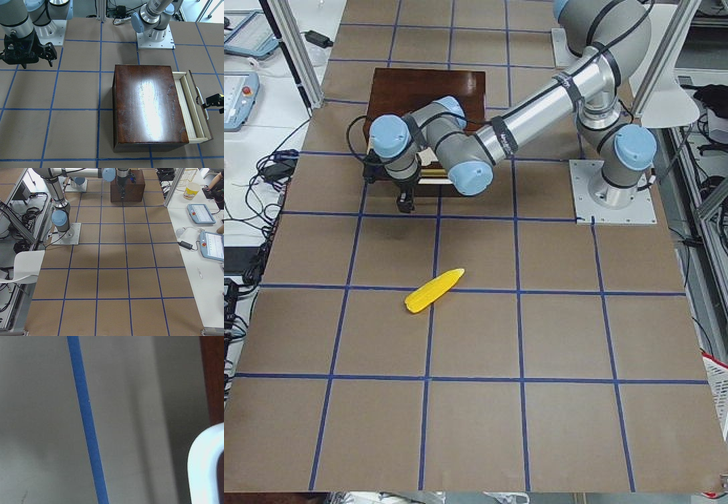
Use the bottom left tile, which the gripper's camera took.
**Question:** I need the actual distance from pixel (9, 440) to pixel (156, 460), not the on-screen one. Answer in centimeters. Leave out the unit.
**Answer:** 14.0

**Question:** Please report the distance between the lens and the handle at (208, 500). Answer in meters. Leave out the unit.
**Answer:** 0.151

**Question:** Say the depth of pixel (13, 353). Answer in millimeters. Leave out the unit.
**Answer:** 267

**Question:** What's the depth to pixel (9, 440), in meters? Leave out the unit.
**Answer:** 0.273

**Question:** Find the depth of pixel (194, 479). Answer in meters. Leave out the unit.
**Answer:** 0.154

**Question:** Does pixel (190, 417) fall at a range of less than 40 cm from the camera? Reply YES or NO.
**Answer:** YES

